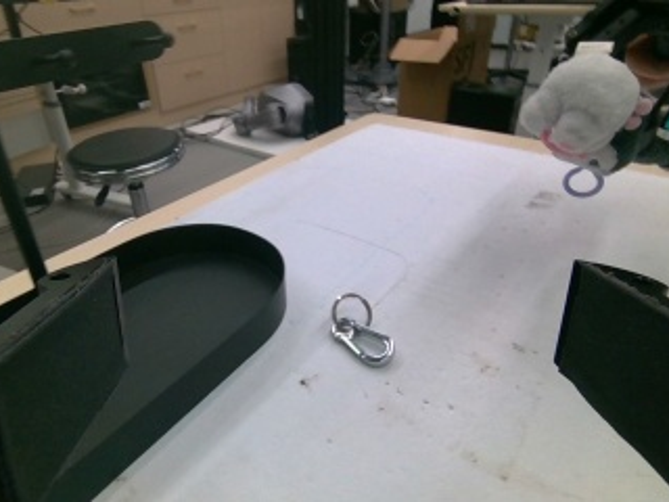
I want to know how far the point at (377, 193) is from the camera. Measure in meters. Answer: 0.515 m
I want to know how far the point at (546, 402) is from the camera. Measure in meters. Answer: 0.276 m
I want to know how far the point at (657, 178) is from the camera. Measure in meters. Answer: 0.553 m
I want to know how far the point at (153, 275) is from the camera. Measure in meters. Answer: 0.372 m
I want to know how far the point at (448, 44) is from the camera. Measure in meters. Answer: 2.200 m
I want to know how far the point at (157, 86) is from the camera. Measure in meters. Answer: 2.656 m
